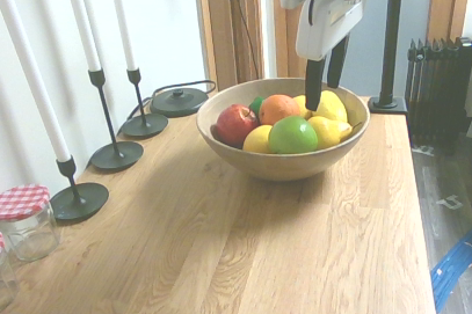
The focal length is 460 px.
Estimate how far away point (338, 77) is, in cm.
73.8
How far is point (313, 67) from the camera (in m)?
0.64
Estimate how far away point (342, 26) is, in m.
0.64
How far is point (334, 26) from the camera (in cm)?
60.7
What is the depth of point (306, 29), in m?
0.57
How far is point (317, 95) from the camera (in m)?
0.67
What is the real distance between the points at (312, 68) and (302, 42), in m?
0.07
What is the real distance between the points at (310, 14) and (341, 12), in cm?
8.8
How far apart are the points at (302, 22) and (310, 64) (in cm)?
7.8
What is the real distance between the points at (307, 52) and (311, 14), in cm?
5.0
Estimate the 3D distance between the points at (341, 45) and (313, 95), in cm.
10.3
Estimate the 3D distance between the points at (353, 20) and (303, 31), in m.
0.14
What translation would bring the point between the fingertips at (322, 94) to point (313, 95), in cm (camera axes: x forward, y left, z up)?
-5.0, 2.1, -0.6
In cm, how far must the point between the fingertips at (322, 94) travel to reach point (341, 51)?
7.3
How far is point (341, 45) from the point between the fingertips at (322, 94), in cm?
8.0
